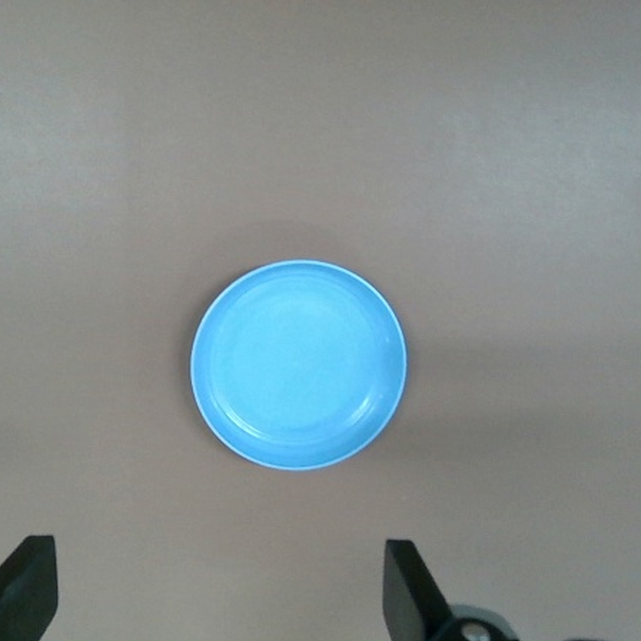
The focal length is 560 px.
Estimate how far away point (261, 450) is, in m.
0.536
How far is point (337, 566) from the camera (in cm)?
57.6
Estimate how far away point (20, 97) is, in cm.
47.7
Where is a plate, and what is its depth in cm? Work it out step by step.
Pixel: (298, 349)
Opposite edges: (190, 365), (405, 365)
Apparent size = 405 - 190 = 215 px
Real size ≈ 20.0 cm
Distance = focal length · real size / apparent size = 560 · 20.0 / 215 = 52.1 cm
